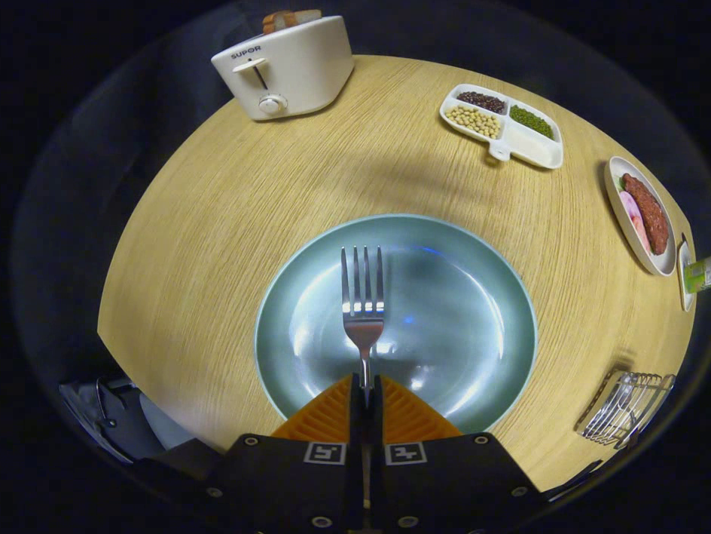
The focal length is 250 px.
**depth of pixel (175, 346)
In inches, please. Round it.**
Estimated at 9 inches.

**Find the steel fork and give the pixel.**
(362, 303)

**Find a round pale blue-green plate and give the pixel.**
(476, 299)

